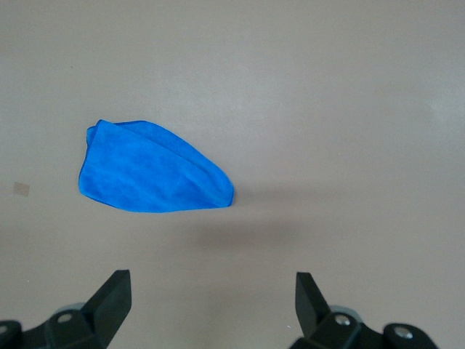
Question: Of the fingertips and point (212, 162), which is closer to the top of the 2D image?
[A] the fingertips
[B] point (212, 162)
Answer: [B]

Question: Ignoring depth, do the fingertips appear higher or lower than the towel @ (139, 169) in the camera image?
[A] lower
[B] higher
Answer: [A]

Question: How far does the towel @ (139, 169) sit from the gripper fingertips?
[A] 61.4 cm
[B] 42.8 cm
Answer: [B]

